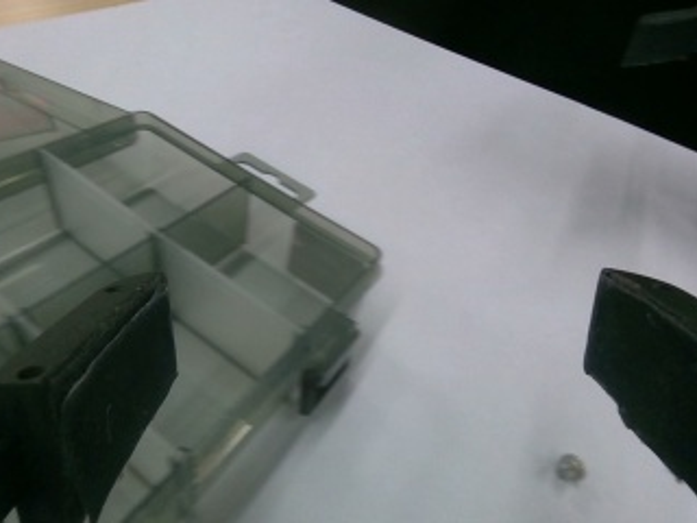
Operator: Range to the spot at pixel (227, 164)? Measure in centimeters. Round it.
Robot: I'd say 20 centimeters.
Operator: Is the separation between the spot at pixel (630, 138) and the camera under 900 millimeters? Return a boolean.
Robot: True
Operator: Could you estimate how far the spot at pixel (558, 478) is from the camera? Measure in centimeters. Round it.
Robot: I'd estimate 17 centimeters.
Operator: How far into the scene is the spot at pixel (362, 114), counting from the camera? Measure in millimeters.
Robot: I'd say 334 millimeters.
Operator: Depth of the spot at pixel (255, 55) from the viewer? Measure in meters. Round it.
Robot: I'd estimate 0.36 meters.
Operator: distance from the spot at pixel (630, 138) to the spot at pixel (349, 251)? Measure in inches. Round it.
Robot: They're about 13 inches apart.
